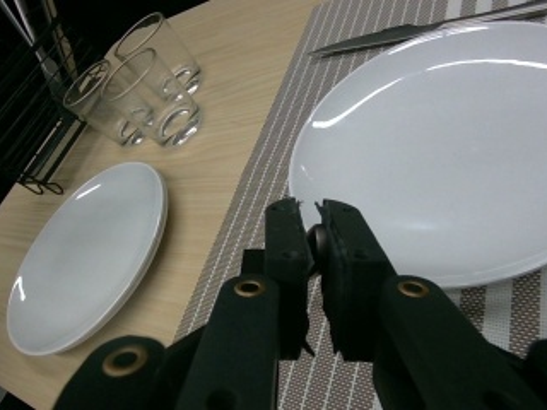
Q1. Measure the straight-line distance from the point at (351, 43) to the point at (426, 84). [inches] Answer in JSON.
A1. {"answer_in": 4.2}

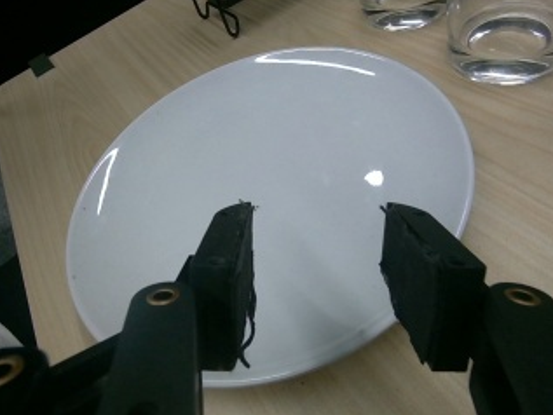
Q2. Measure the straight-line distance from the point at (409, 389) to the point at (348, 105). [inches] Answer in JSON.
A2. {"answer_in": 5.9}

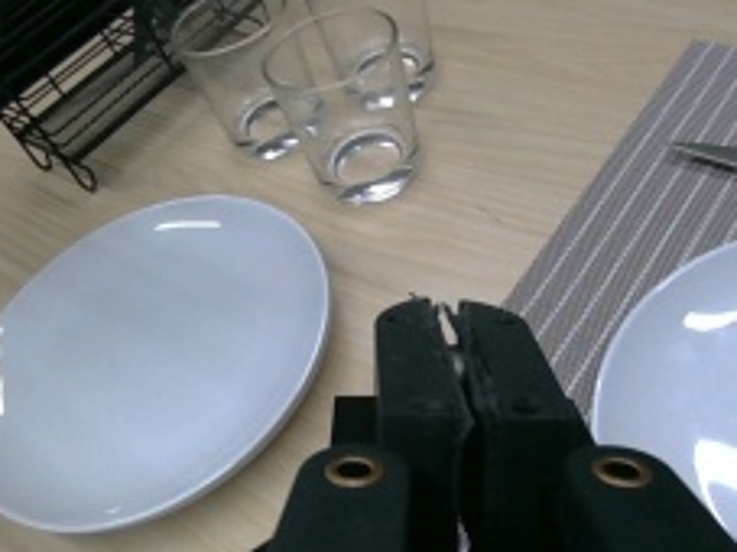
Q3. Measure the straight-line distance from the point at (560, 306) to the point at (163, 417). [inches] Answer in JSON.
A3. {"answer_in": 7.9}

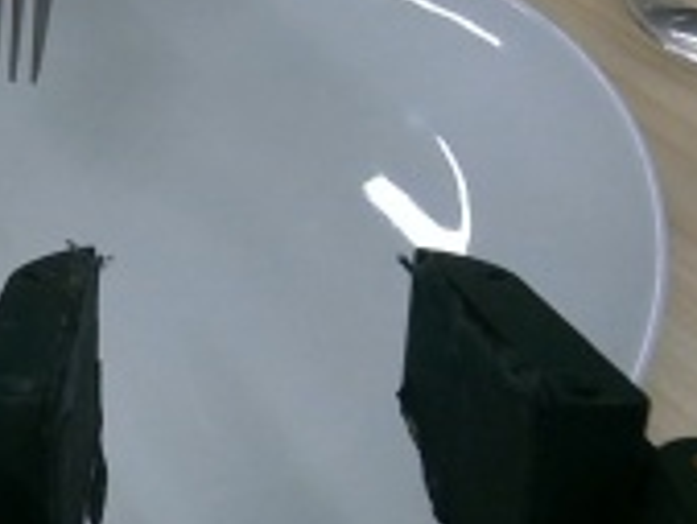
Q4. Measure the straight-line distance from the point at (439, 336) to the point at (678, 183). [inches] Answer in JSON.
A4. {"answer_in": 6.3}

